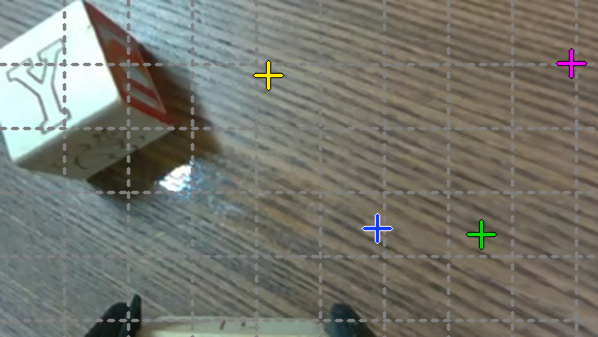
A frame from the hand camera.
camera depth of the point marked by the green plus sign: 12.9 centimeters
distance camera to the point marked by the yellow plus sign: 14.4 centimeters
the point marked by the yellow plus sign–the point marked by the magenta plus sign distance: 7.0 centimeters
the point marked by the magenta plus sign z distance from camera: 13.1 centimeters
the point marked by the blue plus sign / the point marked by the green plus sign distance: 2.2 centimeters
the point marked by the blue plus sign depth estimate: 13.3 centimeters
